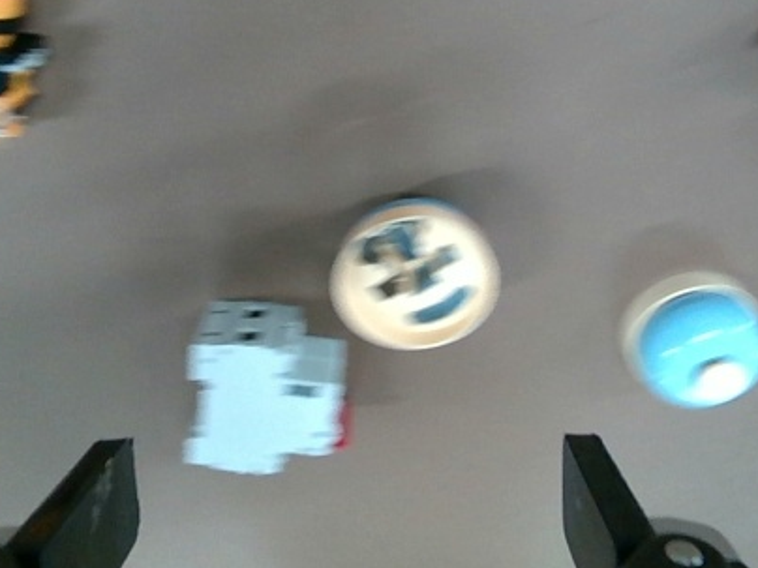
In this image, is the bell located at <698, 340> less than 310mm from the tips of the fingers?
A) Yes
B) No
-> A
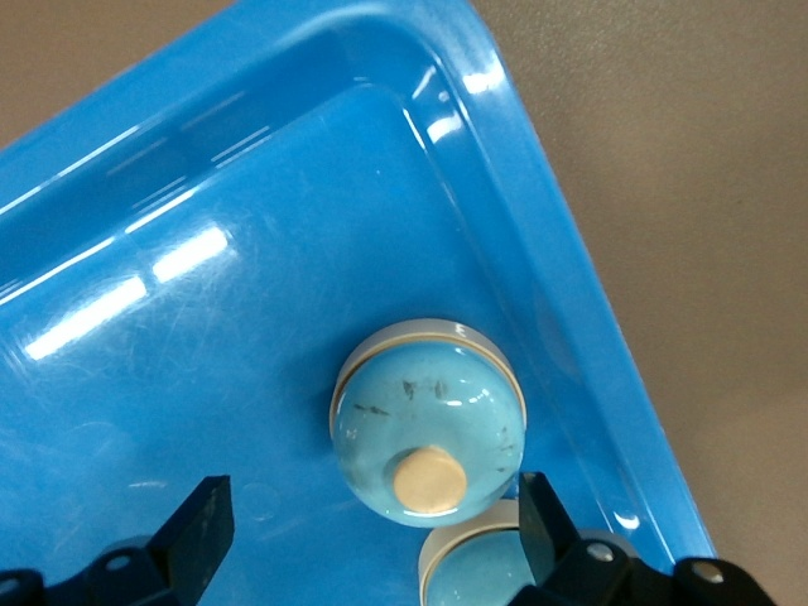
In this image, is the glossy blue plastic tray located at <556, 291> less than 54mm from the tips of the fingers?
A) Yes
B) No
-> B
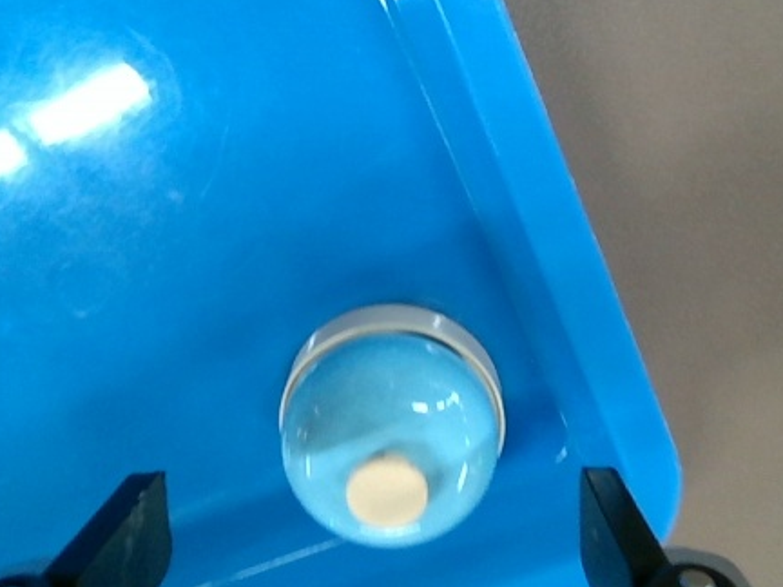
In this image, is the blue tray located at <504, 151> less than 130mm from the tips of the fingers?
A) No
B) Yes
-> B
